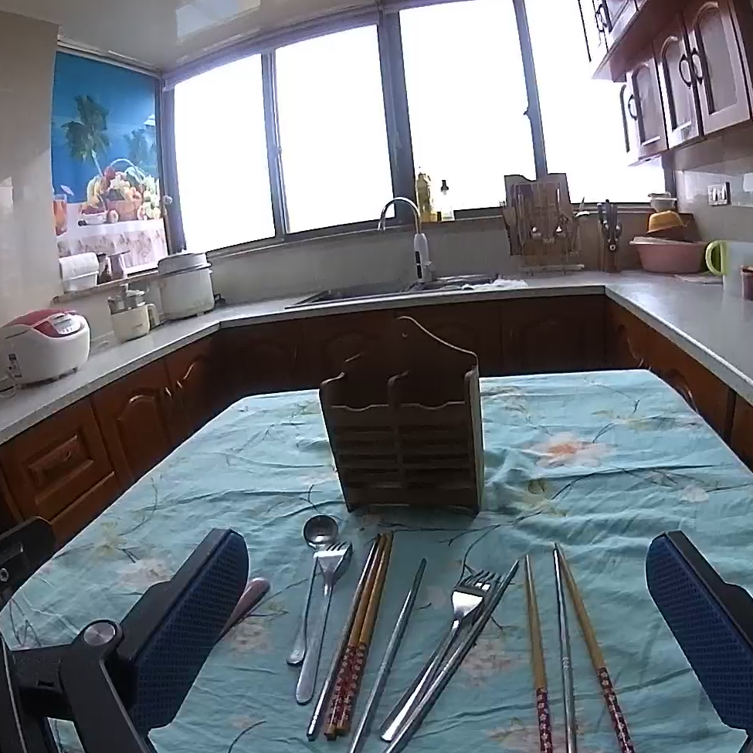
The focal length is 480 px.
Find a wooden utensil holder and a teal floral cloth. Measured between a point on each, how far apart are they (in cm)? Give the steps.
Wooden utensil holder: pixel (407, 440), depth ≈ 42.0 cm
Teal floral cloth: pixel (629, 483), depth ≈ 44.0 cm
Difference across the image ≈ 22.1 cm
Depth difference = 44.0 − 42.0 = 2.0 cm
Total distance = √(difference across the image² + depth difference²) = √(22.1² + 2.0²) = 22.2 cm
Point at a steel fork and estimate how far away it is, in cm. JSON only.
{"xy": [317, 626], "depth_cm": 30.4}
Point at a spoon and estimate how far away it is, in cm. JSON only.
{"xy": [313, 579], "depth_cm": 35.6}
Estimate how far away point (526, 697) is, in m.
0.233
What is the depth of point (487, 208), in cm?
190.7
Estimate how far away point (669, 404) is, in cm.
60.0
